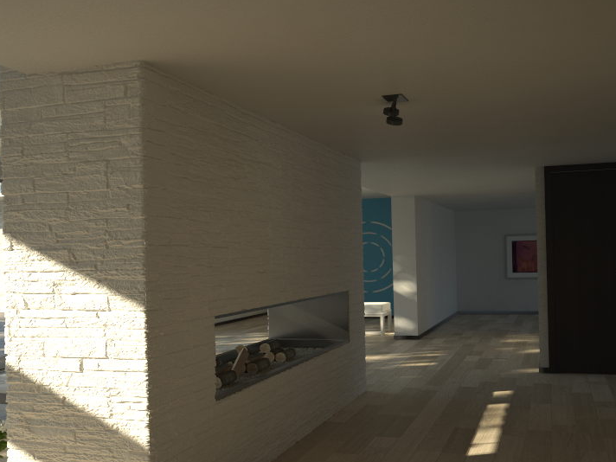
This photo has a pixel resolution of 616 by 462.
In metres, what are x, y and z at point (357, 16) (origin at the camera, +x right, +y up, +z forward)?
(0.16, 0.72, 2.60)

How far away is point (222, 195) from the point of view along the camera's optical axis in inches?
149

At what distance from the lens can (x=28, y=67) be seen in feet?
10.1

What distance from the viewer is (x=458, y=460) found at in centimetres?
427

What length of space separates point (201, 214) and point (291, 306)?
2.81m

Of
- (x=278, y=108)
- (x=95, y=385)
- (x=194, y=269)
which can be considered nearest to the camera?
(x=95, y=385)

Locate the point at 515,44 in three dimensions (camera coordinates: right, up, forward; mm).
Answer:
(796, 717, 3029)

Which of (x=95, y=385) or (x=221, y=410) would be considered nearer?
(x=95, y=385)

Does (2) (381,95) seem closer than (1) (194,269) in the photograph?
No

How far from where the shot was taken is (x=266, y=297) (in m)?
4.31

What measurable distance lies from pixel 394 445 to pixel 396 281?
594cm

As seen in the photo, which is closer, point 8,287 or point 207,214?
point 8,287

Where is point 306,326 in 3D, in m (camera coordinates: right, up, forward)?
(-0.01, -0.77, 6.19)

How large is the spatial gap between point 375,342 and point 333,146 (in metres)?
5.09

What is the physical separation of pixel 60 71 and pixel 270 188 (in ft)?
5.12

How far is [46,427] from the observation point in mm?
3151

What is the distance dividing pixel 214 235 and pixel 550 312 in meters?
4.61

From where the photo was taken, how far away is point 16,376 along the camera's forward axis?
3196 millimetres

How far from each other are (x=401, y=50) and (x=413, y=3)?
57 cm

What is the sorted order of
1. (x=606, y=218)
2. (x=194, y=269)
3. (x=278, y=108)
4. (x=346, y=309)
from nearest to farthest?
(x=194, y=269)
(x=278, y=108)
(x=346, y=309)
(x=606, y=218)

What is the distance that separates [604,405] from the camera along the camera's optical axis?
5.77m

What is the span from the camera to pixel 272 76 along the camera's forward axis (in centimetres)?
340

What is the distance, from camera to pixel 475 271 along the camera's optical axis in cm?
1464
